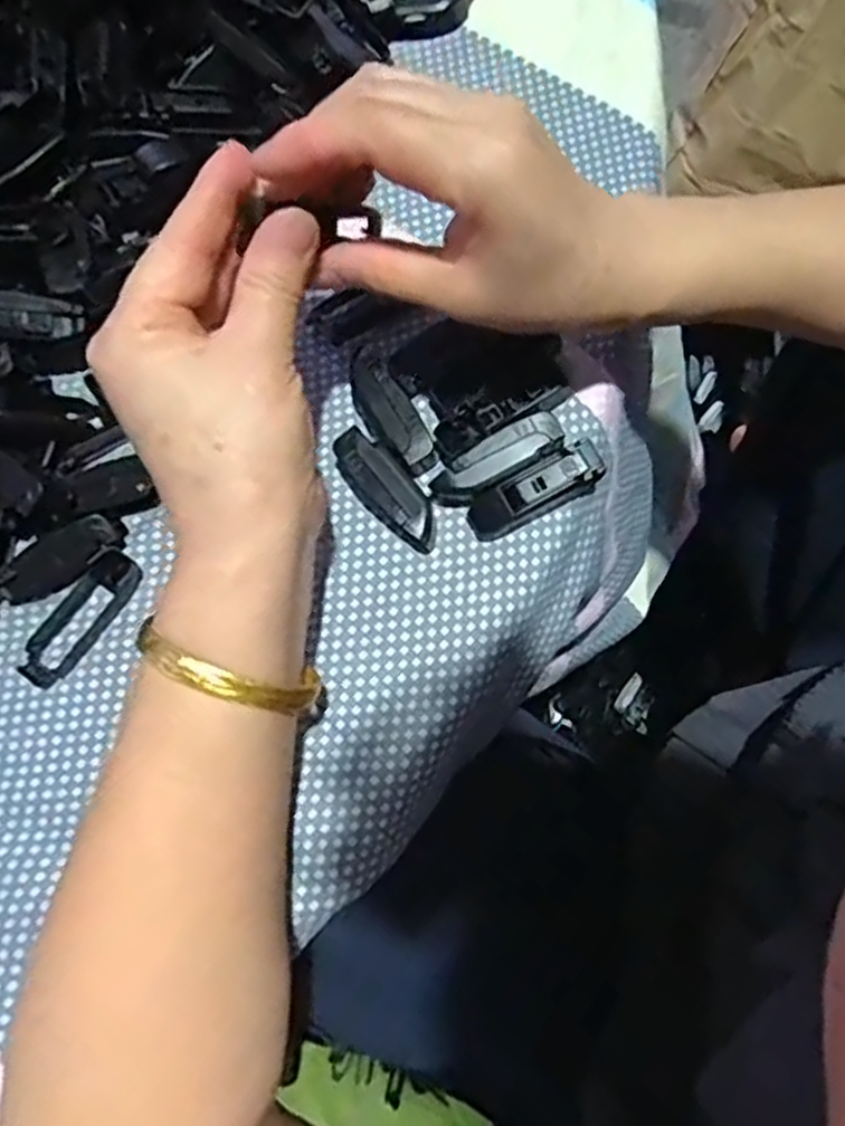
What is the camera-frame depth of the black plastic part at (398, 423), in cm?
32.1
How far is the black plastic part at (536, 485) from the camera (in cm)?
31.0
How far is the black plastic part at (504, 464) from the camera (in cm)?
31.2
